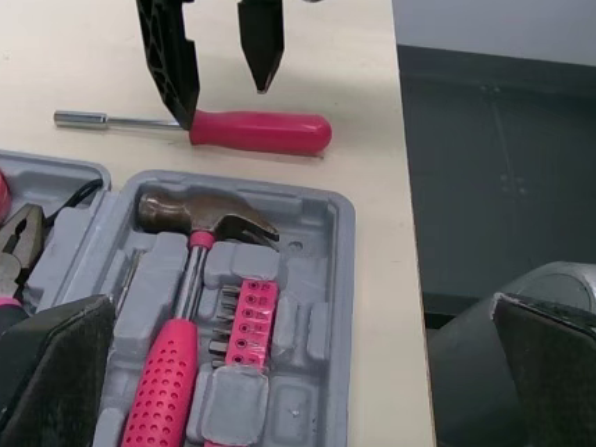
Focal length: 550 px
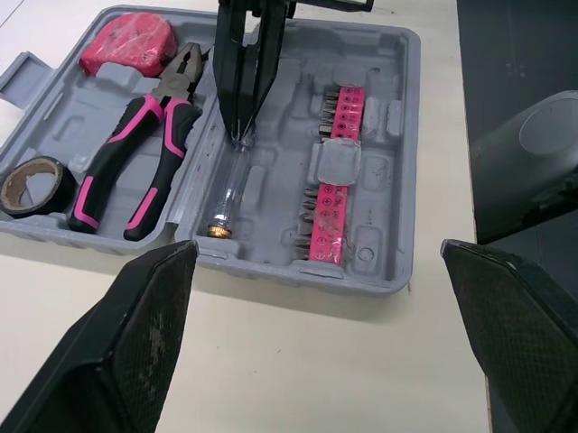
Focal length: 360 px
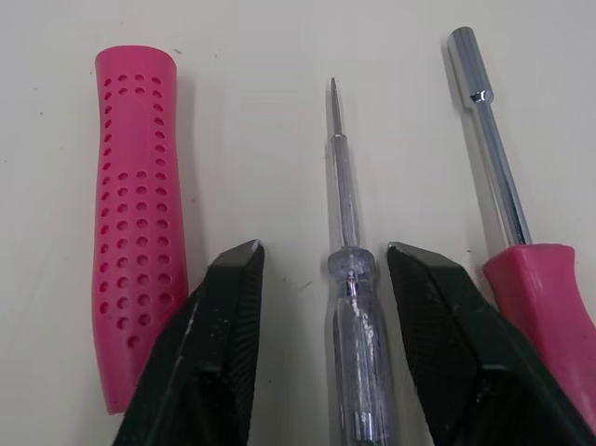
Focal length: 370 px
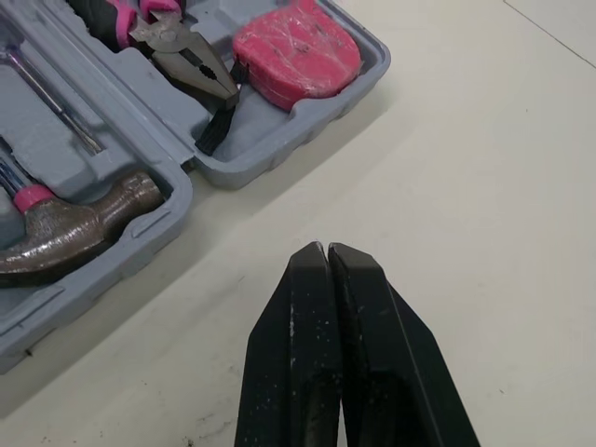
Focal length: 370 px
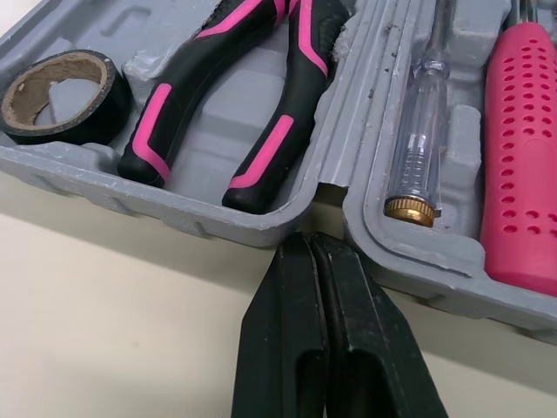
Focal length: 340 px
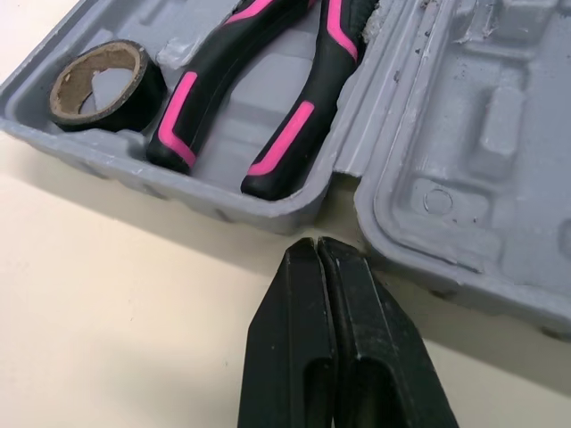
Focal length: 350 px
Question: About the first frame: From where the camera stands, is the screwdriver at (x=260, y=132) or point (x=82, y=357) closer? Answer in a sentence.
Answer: Out of the screwdriver at (x=260, y=132) and point (x=82, y=357), closest to the camera is point (x=82, y=357).

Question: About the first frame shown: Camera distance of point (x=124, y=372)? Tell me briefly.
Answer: The camera is separated from point (x=124, y=372) by 218 mm.

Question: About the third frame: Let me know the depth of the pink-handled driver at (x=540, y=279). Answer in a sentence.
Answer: Relative to the camera, the pink-handled driver at (x=540, y=279) sits at a depth of 87 mm.

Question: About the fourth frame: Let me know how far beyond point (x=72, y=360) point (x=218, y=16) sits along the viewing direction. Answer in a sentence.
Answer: Point (x=218, y=16) is farther from the camera than point (x=72, y=360) by 57 mm.

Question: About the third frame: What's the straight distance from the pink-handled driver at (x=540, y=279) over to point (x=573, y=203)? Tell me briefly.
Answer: Straight-line distance, the pink-handled driver at (x=540, y=279) to point (x=573, y=203): 42 mm.

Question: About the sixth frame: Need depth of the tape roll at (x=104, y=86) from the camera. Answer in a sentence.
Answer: The image puts the tape roll at (x=104, y=86) at a depth of 125 mm.

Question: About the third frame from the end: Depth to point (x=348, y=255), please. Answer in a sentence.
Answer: Seen from the camera, point (x=348, y=255) lies at a depth of 84 mm.

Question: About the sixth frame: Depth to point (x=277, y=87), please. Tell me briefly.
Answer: The camera's distance to point (x=277, y=87) comes out to 118 mm.

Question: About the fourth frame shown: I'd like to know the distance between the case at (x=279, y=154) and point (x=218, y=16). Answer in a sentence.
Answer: The segment joining the case at (x=279, y=154) and point (x=218, y=16) has a length of 88 mm.

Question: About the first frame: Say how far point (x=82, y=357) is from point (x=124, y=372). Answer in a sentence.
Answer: The direct distance between point (x=82, y=357) and point (x=124, y=372) works out to 149 mm.

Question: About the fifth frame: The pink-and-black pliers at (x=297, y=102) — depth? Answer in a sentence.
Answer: The camera is separated from the pink-and-black pliers at (x=297, y=102) by 105 mm.

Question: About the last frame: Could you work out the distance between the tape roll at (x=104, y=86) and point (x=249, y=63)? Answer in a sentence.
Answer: The 3D distance between the tape roll at (x=104, y=86) and point (x=249, y=63) comes to 53 mm.

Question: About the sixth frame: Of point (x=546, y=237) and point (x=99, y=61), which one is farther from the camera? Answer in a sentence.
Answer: From the camera's viewpoint, the farther of point (x=99, y=61) and point (x=546, y=237) is point (x=99, y=61).

